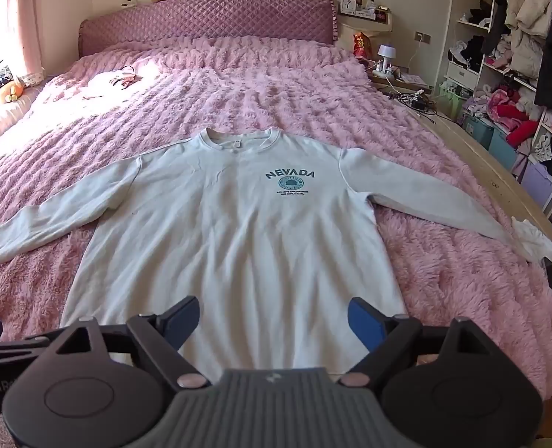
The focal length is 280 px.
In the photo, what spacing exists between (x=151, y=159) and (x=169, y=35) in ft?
5.416

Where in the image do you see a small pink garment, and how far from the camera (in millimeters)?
(124, 78), 1181 millimeters

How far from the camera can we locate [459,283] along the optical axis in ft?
1.163

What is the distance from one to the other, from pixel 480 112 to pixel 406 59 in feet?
2.724

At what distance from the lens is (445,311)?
1.060ft

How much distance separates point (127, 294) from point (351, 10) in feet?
7.399

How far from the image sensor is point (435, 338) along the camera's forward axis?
7.7cm

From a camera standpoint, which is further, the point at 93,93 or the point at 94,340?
the point at 93,93

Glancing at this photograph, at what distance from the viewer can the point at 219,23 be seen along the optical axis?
1.575 meters

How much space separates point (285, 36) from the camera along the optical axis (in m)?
1.658

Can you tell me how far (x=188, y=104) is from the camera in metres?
0.896

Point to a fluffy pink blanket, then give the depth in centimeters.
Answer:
[315,96], 98.7 centimeters

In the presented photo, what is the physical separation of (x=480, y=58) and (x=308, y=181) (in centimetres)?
241.8

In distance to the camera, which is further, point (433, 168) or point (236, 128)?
point (236, 128)

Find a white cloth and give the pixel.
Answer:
(538, 244)

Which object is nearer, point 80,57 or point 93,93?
point 93,93

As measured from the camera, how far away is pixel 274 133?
2.165 feet

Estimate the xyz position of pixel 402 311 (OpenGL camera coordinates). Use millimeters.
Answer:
(161, -109, -314)

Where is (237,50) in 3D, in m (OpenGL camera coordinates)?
(-0.232, 1.073, -1.466)

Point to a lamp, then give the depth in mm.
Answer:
[385, 55], 1304 mm

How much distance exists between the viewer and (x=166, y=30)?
154.9 cm
